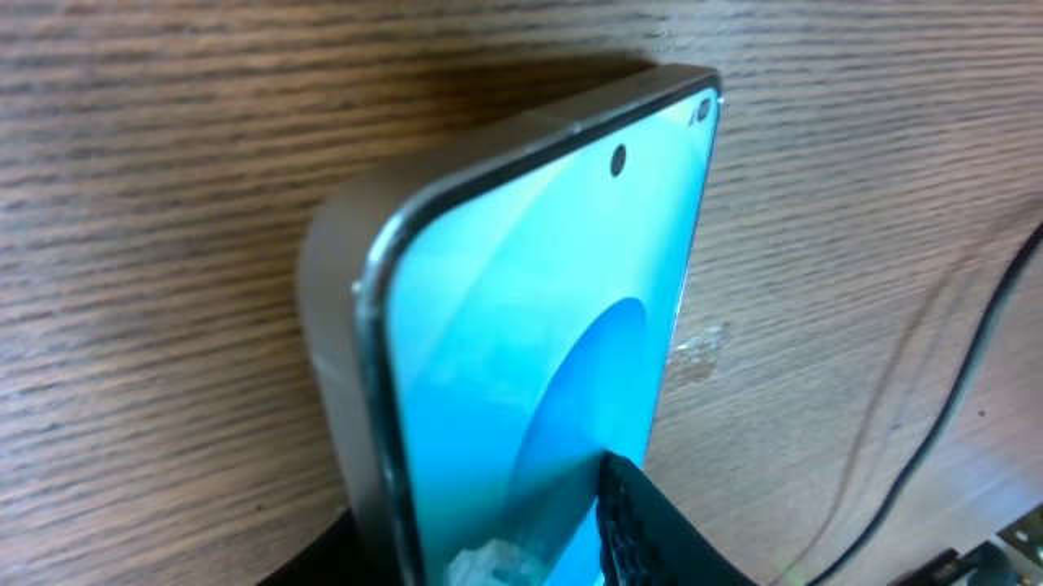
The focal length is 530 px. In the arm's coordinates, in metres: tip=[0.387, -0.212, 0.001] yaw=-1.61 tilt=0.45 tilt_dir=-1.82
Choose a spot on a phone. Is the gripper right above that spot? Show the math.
Phone: at (538, 375)
Where the gripper would land: (517, 481)
Error right in the image ≈ -0.002 m
Error up in the image ≈ 0.034 m
Image right, in the arm's axes = (cos(yaw), sin(yaw)) = (cos(-1.61), sin(-1.61)) = (-0.039, -0.999)
Image up, in the arm's axes = (-sin(yaw), cos(yaw)) = (0.999, -0.039)
Move = error right · image right + error up · image up = -0.002 · (-0.039, -0.999) + 0.034 · (0.999, -0.039) = (0.034, 0.001) m
Target = tip + move = (0.387, -0.212) + (0.034, 0.001) = (0.421, -0.211) m
Length of the move = √(0.034² + 0.001²) = 0.034 m
Lined up (within 0.02 m)? 0.034 ≥ 0.02, so no
